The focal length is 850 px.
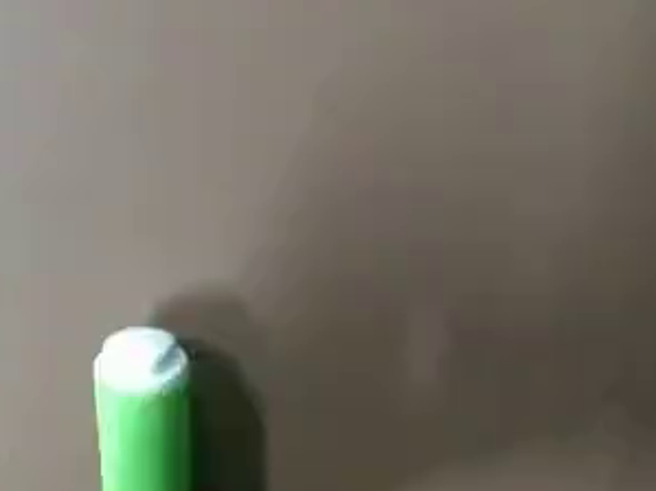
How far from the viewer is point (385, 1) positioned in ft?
0.411

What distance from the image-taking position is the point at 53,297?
139 millimetres

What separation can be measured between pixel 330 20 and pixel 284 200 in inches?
1.13

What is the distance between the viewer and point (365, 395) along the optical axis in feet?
0.497

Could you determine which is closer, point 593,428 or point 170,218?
point 170,218

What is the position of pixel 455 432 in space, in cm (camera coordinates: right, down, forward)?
(2.2, 3.3, 15.6)

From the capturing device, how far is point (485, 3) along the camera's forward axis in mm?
127

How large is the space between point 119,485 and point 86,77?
6.5 centimetres

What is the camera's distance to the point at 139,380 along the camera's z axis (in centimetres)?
12.8

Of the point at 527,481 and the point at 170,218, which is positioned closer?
the point at 170,218

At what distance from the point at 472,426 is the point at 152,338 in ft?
0.197

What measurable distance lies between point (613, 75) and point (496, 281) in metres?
0.036

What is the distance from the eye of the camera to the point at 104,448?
0.437 feet

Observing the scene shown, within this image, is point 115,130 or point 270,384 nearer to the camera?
point 115,130

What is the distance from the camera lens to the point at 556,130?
0.444ft

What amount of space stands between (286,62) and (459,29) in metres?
0.026

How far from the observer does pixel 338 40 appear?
4.99 inches

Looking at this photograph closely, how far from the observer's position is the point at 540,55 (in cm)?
13.1

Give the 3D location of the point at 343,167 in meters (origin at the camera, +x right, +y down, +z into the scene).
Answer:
(0.002, -0.012, 0.135)

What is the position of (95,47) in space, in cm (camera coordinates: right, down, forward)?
(-3.5, -3.0, 12.3)

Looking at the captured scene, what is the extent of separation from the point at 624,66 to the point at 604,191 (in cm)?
2.0
